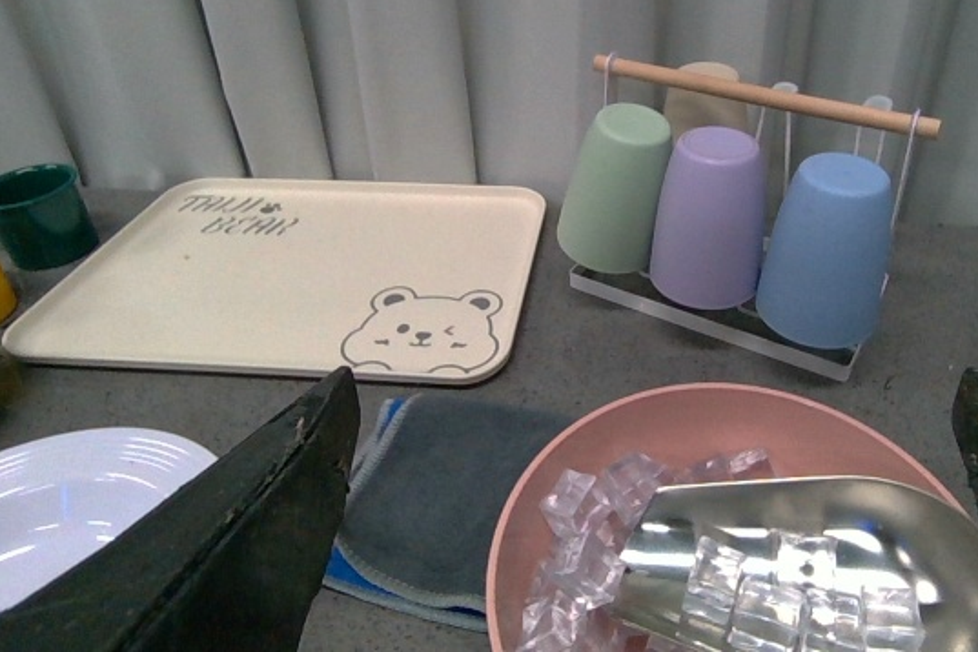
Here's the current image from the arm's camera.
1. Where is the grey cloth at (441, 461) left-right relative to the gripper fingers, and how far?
That's 0.091 meters left.
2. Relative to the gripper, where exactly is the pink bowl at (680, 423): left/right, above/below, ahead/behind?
0.040 meters right, 0.196 meters down and 0.186 meters forward in the gripper frame.
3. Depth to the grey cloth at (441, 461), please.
0.425 meters from the camera.
